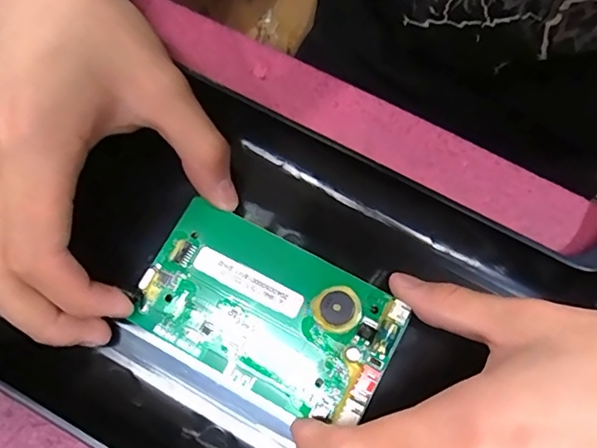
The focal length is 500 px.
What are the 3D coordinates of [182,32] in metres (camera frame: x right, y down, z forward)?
(-0.059, -0.098, 0.263)

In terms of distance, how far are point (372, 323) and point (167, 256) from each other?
0.092 m

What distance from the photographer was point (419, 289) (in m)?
0.197

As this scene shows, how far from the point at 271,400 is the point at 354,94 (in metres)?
0.146

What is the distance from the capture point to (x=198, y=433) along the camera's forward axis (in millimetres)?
207

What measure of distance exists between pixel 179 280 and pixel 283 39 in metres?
0.809

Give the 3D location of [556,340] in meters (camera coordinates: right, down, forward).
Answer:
(0.081, 0.037, 0.152)

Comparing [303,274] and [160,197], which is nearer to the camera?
[303,274]

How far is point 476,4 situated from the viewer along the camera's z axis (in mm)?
301

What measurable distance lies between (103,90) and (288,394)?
0.136 meters

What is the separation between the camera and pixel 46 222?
0.181 m

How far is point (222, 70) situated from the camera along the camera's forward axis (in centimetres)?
25.4

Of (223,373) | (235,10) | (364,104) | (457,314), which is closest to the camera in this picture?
(457,314)

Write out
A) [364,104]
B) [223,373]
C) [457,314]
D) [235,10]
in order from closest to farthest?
[457,314] → [223,373] → [364,104] → [235,10]

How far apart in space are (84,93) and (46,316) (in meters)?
0.084

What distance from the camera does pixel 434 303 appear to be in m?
0.191

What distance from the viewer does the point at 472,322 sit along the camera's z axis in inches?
7.00

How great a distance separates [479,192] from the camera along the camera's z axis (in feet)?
0.749

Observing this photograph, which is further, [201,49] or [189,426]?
[201,49]

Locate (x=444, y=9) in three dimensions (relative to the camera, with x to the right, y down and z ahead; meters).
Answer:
(0.093, -0.136, 0.313)

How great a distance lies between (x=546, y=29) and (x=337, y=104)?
0.148 m

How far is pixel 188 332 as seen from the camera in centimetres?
21.2

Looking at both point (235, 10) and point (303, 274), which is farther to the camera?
point (235, 10)
